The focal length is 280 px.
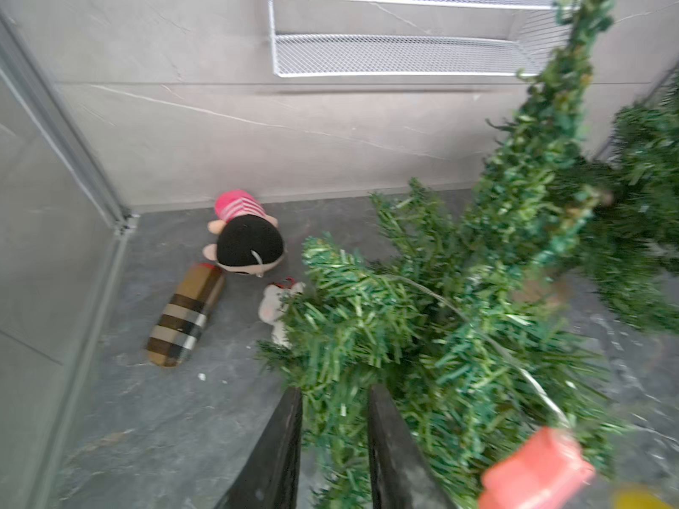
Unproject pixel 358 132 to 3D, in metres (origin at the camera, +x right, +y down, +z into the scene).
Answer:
(0.038, -0.238, 0.580)

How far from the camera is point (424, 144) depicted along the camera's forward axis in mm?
637

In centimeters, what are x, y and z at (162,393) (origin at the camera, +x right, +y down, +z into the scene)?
(-24.7, 18.1, 39.9)

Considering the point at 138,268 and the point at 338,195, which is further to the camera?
the point at 338,195

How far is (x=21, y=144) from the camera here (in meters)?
0.397

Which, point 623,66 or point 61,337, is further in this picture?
point 623,66

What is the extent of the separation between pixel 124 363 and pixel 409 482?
492 millimetres

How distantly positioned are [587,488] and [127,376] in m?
0.636

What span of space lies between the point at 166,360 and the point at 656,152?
24.54 inches

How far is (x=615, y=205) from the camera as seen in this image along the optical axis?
13.09 inches

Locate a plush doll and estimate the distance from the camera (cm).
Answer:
(247, 237), 45.7 cm

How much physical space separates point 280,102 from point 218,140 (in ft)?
0.462

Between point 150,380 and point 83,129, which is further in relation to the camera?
point 83,129

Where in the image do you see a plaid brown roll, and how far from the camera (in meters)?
(186,317), 0.426 meters

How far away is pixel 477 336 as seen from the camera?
148 mm

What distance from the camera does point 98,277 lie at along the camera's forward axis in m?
0.532

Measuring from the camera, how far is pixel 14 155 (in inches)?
15.17

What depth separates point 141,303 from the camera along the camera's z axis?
468 mm

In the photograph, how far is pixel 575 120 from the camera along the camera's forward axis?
0.096m
